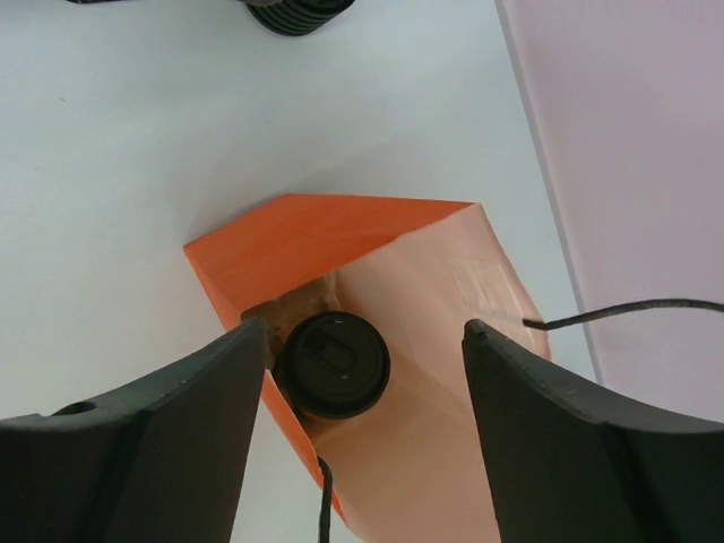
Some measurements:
Need depth of the spot at 615,230 from the camera. Answer: Approximately 0.602 m
which is nearer, the spot at 632,401 or the spot at 420,179 Answer: The spot at 632,401
Find the distance between the spot at 255,453 and the camera. Answer: Approximately 0.432 m
Estimate depth: the spot at 618,318. Answer: Approximately 0.675 m
